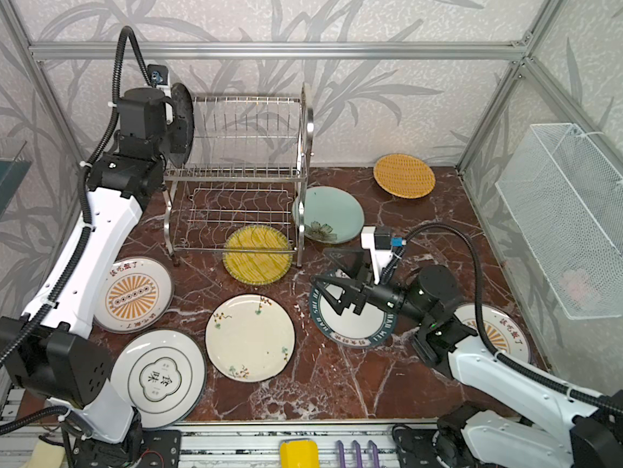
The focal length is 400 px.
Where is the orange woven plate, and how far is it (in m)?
(405, 177), 1.213 m
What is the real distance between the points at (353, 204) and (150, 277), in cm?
58.6
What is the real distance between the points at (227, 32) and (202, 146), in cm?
38.1
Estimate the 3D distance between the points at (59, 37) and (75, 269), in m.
0.735
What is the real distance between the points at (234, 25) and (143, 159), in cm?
52.9
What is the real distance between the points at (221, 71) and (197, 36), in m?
0.110
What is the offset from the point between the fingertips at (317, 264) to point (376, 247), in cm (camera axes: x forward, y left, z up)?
-7.2, -8.6, 3.8
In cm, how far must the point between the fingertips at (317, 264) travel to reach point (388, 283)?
12.7
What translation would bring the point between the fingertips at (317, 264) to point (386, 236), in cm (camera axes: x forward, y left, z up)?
-8.4, -9.9, 5.8
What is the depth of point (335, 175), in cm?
123.1
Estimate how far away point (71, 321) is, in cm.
43.6
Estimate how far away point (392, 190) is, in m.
1.172
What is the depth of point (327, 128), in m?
1.192
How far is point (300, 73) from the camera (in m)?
1.053
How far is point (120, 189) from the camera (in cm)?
52.0
